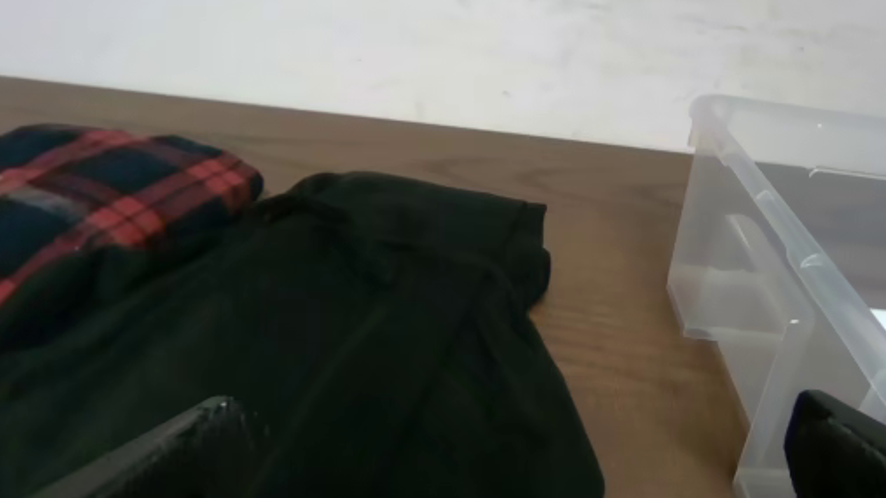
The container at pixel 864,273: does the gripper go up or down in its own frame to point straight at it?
Move the gripper down.
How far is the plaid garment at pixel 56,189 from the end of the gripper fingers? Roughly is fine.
Something like 13 in.
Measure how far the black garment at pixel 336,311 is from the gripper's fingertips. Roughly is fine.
Estimated at 8 in.
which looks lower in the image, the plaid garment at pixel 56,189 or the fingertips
The fingertips are lower in the image.
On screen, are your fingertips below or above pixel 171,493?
The fingertips appear above pixel 171,493 in the photo.
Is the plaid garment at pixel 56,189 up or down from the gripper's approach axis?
Shift down.
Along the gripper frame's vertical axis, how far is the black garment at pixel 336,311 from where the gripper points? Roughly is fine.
Shift 3 in down.
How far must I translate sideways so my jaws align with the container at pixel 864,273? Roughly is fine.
Around 11 in right.
